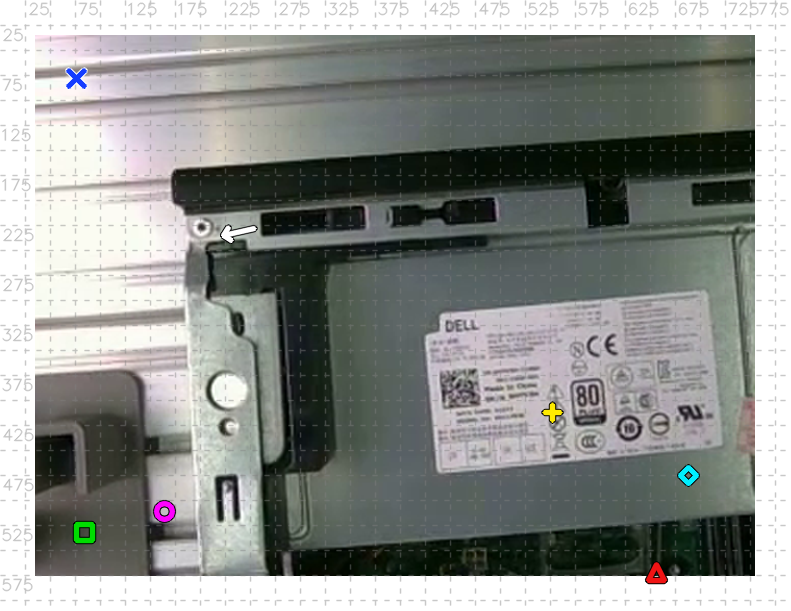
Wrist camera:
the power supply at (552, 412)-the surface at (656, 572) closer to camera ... The power supply at (552, 412).
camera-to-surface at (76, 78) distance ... 38.1 cm.
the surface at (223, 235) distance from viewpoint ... 20.8 cm.
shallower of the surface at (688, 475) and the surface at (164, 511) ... The surface at (688, 475).
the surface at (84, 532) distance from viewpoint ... 37.1 cm.
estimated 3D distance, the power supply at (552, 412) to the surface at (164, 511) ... 22.8 cm.
